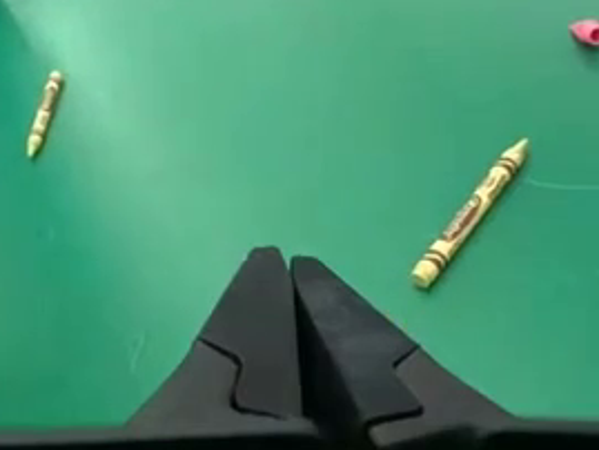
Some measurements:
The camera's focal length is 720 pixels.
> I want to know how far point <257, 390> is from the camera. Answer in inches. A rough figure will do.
3in
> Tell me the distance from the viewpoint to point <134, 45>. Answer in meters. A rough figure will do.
0.54m
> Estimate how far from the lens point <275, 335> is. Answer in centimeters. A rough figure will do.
8cm
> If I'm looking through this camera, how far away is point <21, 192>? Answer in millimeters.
447mm
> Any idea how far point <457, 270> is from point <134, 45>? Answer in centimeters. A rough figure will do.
33cm
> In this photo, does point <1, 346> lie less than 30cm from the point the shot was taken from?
nope
